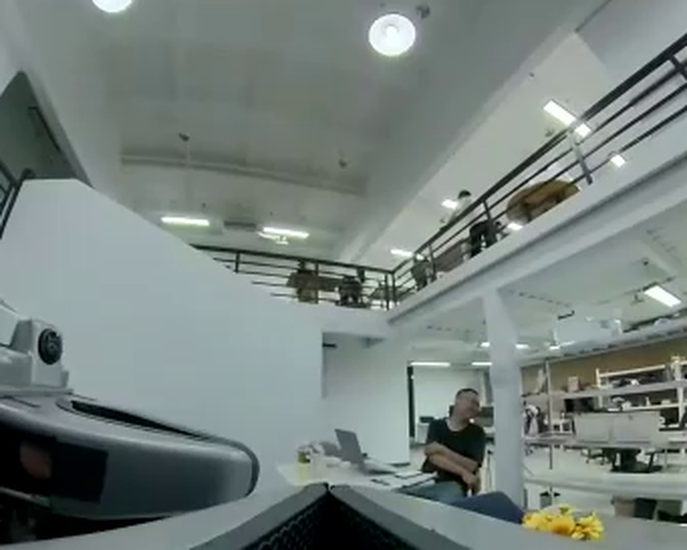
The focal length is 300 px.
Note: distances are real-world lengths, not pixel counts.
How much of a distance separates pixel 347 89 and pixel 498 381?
4739 mm

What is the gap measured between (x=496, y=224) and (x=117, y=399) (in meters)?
4.561

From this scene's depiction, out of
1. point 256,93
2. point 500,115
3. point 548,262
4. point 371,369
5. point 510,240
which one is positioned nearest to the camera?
point 548,262

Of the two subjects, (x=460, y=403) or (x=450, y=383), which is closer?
(x=460, y=403)

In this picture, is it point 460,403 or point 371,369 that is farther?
point 371,369

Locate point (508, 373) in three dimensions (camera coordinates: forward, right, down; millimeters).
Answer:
(2832, 1728, 962)

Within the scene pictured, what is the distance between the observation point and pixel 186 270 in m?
2.885

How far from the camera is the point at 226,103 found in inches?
187.27

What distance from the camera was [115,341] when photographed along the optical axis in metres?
2.242

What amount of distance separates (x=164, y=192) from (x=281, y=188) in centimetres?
264.0

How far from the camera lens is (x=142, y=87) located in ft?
13.787

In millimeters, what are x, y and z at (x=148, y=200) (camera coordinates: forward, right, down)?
(6380, -4465, -1887)

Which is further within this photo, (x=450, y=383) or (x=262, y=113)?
(x=450, y=383)

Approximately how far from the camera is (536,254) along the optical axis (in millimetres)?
2814

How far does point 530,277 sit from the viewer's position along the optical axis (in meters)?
3.033

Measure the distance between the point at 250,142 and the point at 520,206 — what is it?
4.625 m

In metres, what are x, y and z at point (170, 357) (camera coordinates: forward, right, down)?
(2.442, -1.576, 0.703)

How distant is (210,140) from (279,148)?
1.281 meters

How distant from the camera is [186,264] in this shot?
2.917 m

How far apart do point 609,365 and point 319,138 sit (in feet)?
22.630

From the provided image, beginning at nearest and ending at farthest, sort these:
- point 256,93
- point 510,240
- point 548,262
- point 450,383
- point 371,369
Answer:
point 548,262
point 510,240
point 256,93
point 371,369
point 450,383

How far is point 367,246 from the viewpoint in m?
6.748

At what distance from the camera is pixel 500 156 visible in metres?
4.665
